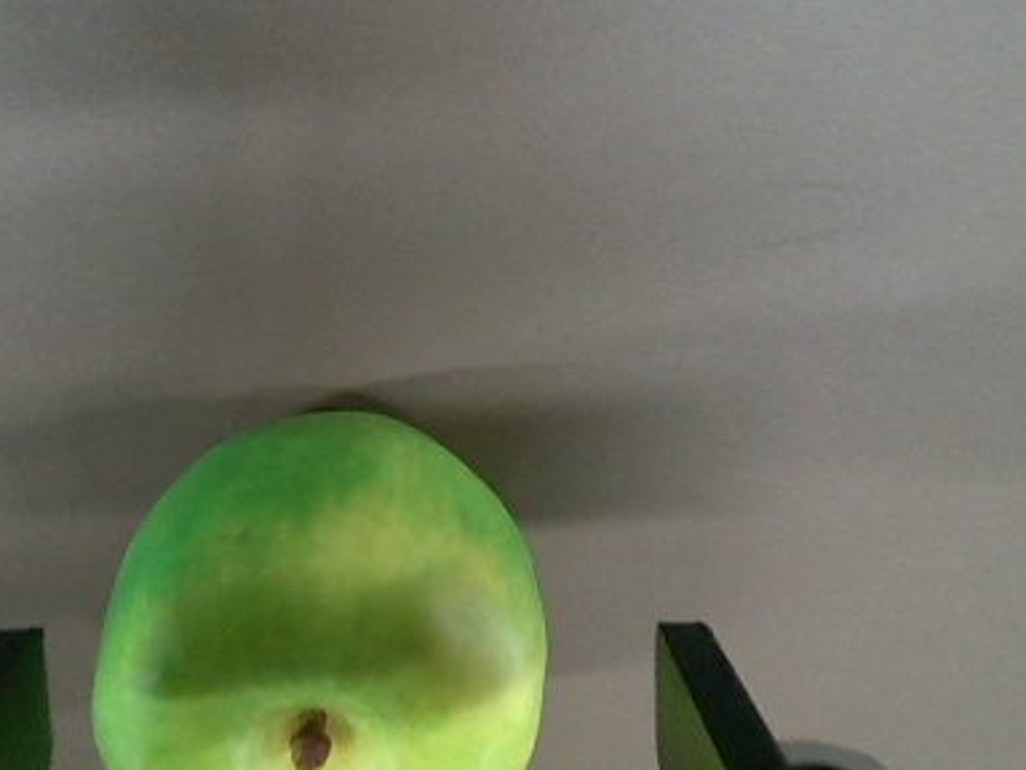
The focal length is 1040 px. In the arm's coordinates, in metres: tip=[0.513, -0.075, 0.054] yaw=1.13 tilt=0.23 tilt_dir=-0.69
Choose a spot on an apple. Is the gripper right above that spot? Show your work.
Apple: at (321, 672)
Where the gripper would land: (352, 645)
Gap right in the image ~ -0.005 m
Gap up in the image ~ -0.004 m
Image right, in the arm's axes = (cos(yaw), sin(yaw)) = (cos(1.13), sin(1.13)) = (0.427, 0.904)
Image up, in the arm's axes = (-sin(yaw), cos(yaw)) = (-0.904, 0.427)
Move = gap right * image right + gap up * image up = -0.005 * (0.427, 0.904) + (-0.004) * (-0.904, 0.427) = (0.001, -0.006) m
New position = tip + move = (0.513, -0.075) + (0.001, -0.006) = (0.514, -0.081) m
Length of the move = sqrt(0.001**2 + (-0.006)**2) = 0.006 m
Lined up (within 0.02 m)? 0.006 < 0.02, so yes
